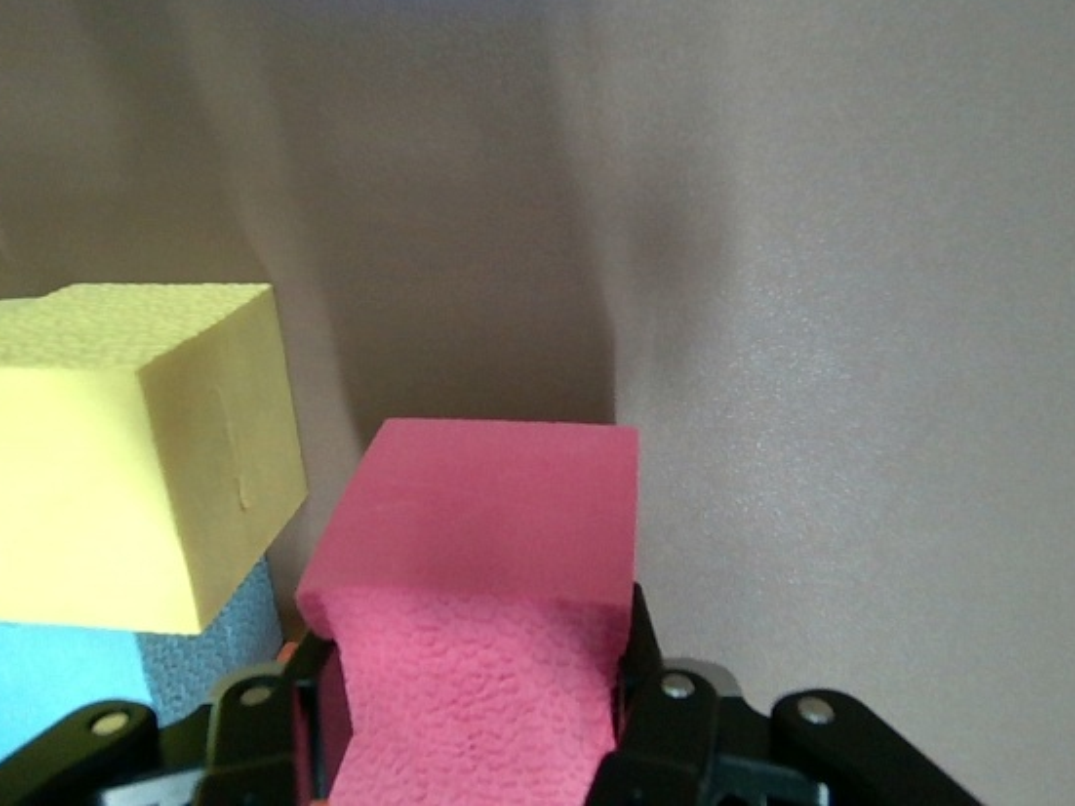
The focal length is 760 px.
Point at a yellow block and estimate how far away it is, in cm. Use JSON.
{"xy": [106, 463], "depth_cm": 15.1}
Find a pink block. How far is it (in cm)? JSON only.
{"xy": [469, 576], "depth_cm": 12.4}
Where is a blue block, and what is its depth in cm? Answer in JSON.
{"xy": [6, 680], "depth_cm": 17.5}
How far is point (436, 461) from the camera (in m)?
0.153
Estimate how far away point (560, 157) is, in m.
0.180
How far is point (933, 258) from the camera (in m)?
0.177
